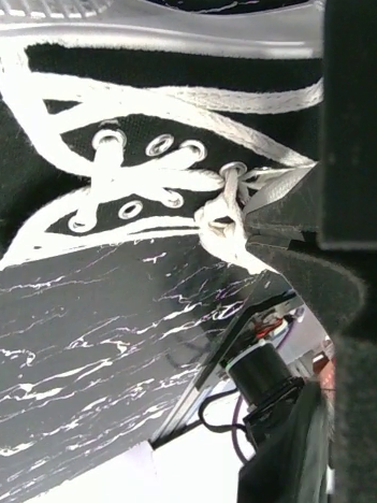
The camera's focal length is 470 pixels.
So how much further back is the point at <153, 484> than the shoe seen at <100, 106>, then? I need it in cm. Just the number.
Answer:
62.2
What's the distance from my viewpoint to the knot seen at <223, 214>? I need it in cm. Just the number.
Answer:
15.1
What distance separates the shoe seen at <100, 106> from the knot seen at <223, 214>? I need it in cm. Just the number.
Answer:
5.8
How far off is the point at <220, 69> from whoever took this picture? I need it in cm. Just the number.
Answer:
12.4
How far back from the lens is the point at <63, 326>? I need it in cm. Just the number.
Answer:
29.4
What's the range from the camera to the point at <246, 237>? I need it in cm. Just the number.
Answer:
14.1
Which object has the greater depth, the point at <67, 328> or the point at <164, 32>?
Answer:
point at <67, 328>
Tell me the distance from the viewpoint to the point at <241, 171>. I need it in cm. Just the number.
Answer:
14.3
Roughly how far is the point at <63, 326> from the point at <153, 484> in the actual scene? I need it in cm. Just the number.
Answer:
53.0
